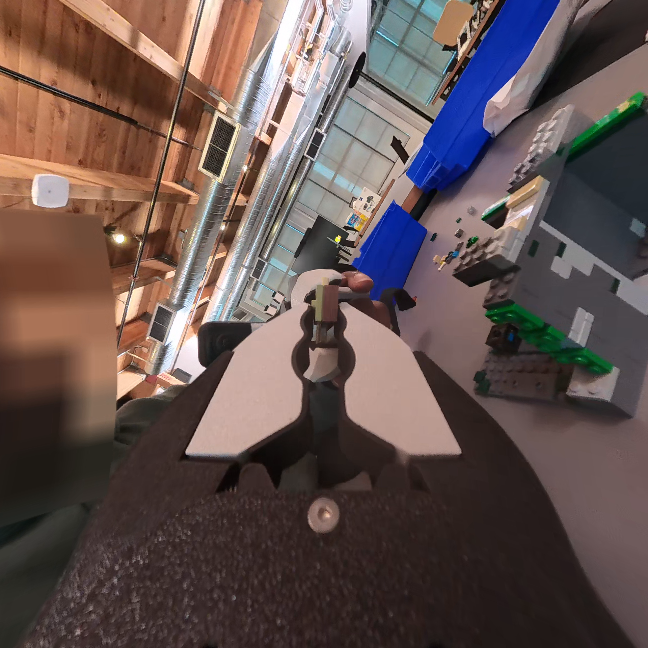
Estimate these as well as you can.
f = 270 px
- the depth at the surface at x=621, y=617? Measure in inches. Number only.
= 3.7
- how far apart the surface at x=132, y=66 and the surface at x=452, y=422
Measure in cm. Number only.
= 394.4
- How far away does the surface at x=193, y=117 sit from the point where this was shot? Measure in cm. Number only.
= 354.2
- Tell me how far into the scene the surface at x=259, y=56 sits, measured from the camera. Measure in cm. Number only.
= 296.1
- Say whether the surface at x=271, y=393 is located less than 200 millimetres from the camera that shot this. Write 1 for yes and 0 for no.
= 1
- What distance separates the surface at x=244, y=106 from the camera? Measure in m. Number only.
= 3.171
